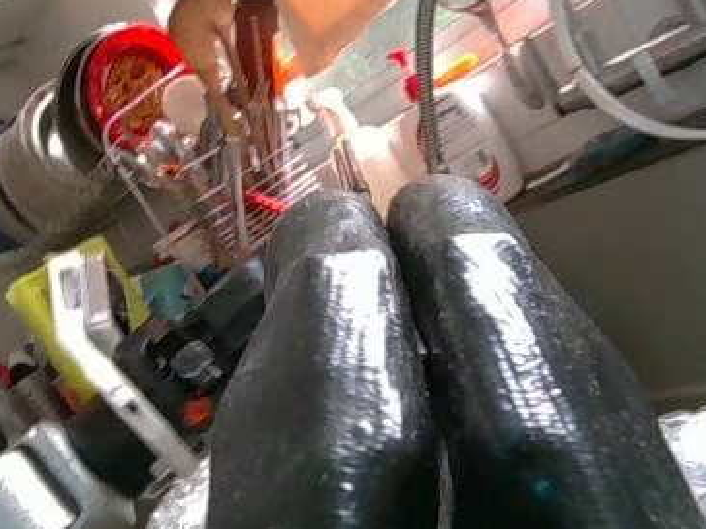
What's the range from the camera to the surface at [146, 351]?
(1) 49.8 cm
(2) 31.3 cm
2
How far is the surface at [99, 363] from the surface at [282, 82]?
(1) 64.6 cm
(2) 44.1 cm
1
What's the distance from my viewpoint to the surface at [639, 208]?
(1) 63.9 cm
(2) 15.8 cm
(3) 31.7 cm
1
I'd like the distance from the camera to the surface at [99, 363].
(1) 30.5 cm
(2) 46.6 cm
1
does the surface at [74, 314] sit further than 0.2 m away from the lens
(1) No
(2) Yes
2
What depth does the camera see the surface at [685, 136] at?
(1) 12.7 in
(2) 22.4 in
2
